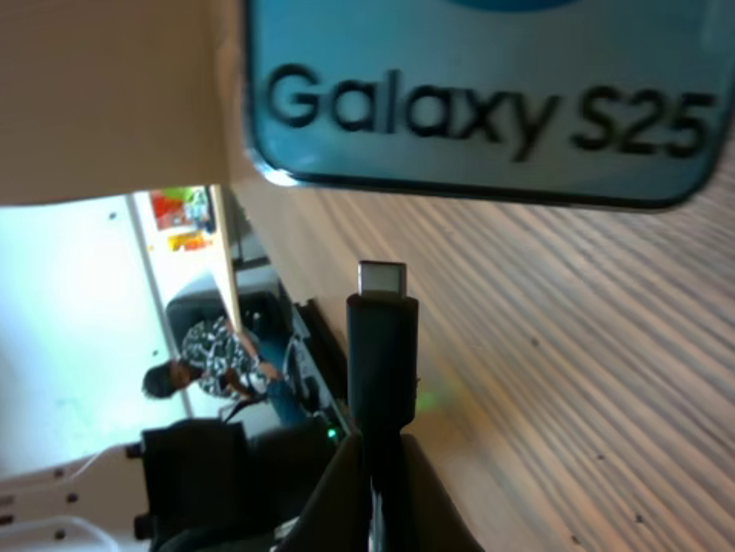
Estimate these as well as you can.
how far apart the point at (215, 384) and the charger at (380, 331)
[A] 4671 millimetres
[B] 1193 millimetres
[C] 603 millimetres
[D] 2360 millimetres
D

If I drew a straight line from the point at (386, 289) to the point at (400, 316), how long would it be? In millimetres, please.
6 millimetres

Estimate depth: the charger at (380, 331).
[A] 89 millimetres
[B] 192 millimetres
A

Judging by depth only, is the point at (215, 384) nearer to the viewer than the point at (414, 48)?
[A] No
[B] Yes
A

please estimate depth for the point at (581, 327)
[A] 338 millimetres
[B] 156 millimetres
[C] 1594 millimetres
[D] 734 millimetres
B

